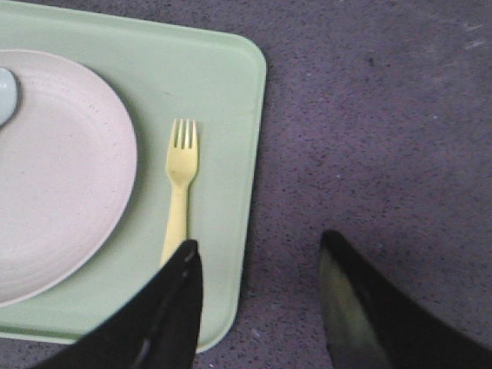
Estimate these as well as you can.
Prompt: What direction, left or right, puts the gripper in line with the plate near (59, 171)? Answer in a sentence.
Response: To center on the plate near (59, 171), the arm must translate left.

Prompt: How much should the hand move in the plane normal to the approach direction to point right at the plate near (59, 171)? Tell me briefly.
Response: Go 16.1 cm to the left and 6.5 cm down.

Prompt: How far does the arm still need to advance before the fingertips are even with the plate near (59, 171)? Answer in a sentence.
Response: To be level with the plate near (59, 171), the gripper must still advance 21.5 cm.

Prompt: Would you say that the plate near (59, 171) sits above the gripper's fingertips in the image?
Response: Yes.

